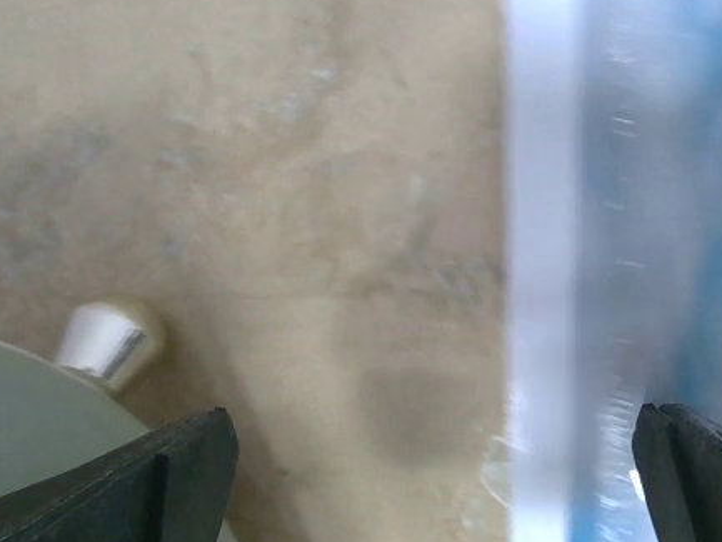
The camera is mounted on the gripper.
How far would I have to move to get from pixel <192, 167> to pixel <80, 155> in a straight line? [inches] Reply in plain English.
They're about 1.5 in apart.
Quick one: depth of pixel <134, 269>? [inches] Reply in plain English.
It's about 8.3 in away.
Which sits in front relative to the camera, pixel <80, 155> or pixel <464, 522>? Reply in plain English.
Pretty sure it's pixel <464, 522>.
